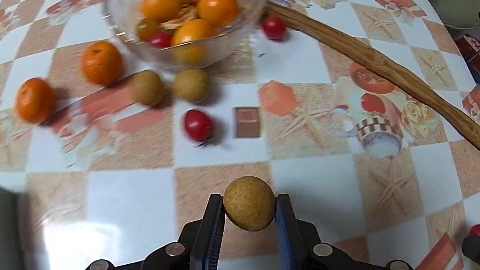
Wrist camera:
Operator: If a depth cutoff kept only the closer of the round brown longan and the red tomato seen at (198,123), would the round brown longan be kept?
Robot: yes
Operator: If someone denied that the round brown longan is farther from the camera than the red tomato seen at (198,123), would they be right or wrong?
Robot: right
